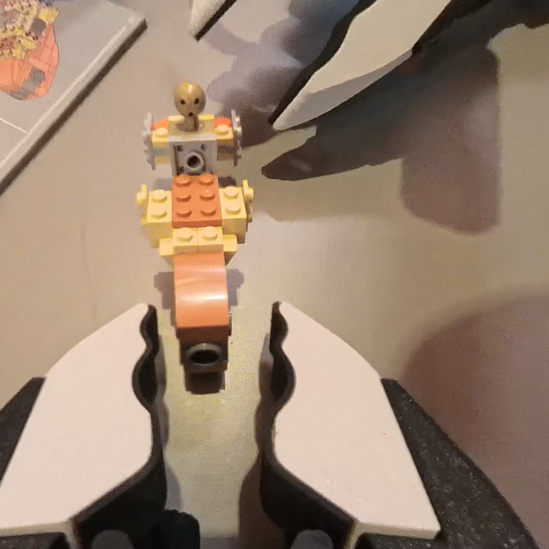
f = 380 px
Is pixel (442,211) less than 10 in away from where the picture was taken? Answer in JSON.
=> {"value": true}
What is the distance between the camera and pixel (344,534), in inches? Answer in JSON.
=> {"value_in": 2.3}
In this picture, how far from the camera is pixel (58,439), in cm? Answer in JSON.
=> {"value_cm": 6.5}
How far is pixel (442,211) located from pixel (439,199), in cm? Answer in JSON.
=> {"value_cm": 0.7}
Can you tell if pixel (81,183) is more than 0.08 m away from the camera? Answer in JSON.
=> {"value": true}
